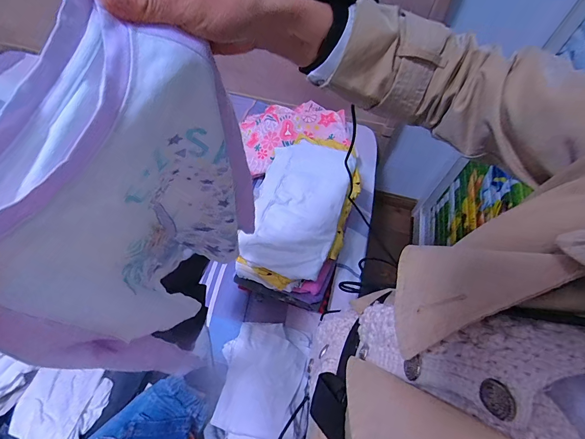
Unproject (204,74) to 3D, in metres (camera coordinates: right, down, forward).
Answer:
(-0.068, -0.112, 0.251)

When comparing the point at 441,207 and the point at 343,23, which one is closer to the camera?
the point at 343,23

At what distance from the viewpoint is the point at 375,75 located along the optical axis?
29.4cm

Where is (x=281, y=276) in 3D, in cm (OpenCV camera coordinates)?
(-2.2, 11.9, 67.9)

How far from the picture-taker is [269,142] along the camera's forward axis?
98.7cm

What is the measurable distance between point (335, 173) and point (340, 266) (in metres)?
0.263

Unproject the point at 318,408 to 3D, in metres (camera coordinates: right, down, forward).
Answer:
(0.027, 0.196, 0.338)

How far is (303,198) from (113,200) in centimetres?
55.1

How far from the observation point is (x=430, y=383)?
0.792 ft

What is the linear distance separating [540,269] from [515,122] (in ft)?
0.425

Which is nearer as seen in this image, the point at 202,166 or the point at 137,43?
the point at 137,43

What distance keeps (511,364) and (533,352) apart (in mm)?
14

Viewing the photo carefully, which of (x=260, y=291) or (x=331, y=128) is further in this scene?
(x=331, y=128)

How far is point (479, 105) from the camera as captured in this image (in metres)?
0.296

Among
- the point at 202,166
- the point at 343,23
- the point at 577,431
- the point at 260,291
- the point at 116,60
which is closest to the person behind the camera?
the point at 577,431

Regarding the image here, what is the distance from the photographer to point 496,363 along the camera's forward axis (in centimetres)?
19.5

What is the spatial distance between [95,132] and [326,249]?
58.2 centimetres

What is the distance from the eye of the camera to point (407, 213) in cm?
165.3

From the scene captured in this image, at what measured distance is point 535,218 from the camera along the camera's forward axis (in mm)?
236

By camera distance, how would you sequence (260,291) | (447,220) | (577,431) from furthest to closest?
(447,220)
(260,291)
(577,431)

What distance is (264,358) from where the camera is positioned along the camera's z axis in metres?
0.705

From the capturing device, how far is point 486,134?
297mm
